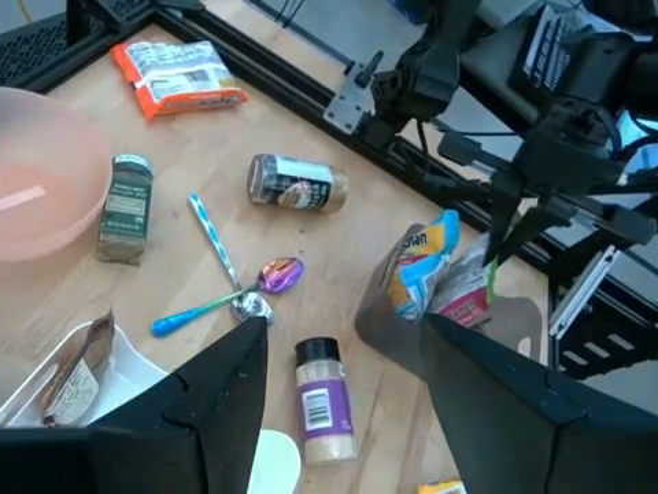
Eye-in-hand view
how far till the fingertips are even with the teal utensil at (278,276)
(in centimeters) 34.5 centimeters in the pointing direction.
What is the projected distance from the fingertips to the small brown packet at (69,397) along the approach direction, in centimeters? About 14.0 centimeters along the axis.
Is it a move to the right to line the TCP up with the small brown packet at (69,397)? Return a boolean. False
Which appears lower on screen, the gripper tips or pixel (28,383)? In the 2D image, pixel (28,383) appears lower than the gripper tips.
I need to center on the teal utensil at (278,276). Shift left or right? Confirmed: left.
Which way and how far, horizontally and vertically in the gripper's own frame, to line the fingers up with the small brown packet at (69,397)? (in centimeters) It's 16.0 centimeters to the left and 13.1 centimeters down.
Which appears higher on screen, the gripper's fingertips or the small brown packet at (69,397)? In the picture, the gripper's fingertips appear higher than the small brown packet at (69,397).
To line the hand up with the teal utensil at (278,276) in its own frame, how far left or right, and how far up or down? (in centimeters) Aligning the claw with the teal utensil at (278,276) in gripper coordinates takes 3.4 centimeters to the left and 13.3 centimeters down.
